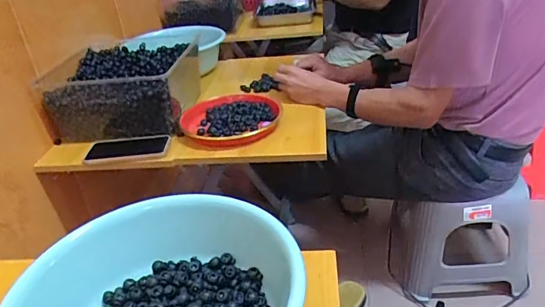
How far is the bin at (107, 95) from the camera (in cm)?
102.9
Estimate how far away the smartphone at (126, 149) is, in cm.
90.1
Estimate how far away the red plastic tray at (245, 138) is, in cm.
96.0
